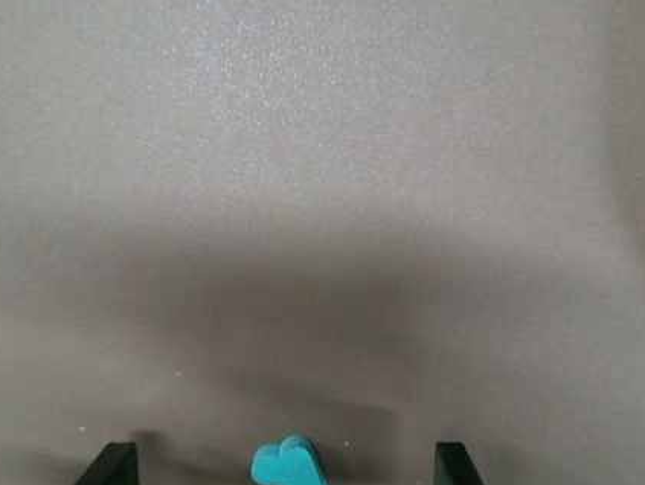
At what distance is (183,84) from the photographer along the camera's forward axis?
0.150 metres

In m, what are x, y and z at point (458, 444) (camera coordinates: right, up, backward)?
(0.034, -0.051, -0.148)

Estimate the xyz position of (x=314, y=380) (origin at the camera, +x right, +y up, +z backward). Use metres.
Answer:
(-0.002, -0.037, -0.160)

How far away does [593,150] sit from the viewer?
155mm

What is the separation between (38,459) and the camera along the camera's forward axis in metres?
0.160

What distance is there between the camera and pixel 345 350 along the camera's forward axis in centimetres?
15.9

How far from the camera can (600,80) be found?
15.3cm

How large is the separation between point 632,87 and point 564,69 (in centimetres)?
1.9

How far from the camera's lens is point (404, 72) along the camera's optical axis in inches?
5.97

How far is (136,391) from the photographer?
0.159 meters

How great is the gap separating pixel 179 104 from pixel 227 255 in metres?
0.041

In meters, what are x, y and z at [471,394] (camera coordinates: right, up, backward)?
(0.041, -0.042, -0.162)

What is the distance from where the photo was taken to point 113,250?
155 mm

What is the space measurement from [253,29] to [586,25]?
8.6cm

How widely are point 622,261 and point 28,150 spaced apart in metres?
0.160

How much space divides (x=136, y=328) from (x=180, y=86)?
0.212 ft

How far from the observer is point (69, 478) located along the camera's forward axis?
161 millimetres
